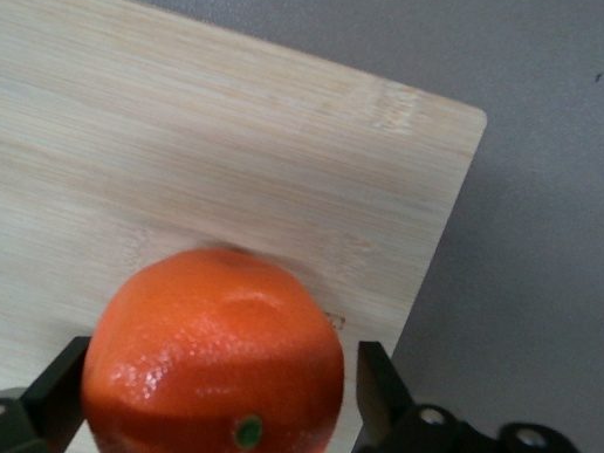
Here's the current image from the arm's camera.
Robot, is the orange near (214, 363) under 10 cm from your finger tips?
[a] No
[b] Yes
[b] Yes

